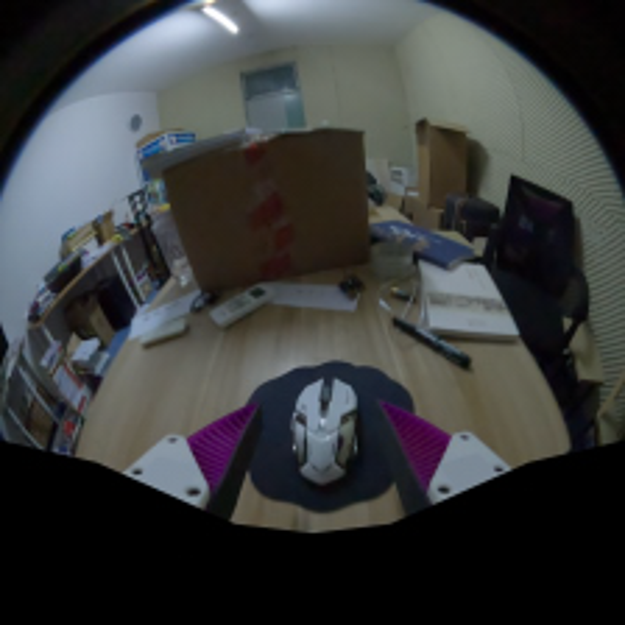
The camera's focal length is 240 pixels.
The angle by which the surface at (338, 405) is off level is 19°.
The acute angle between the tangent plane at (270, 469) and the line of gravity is 89°.
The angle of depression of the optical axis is 37°.
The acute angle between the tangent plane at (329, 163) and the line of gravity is 1°.
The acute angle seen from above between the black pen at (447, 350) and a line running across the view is 50°.
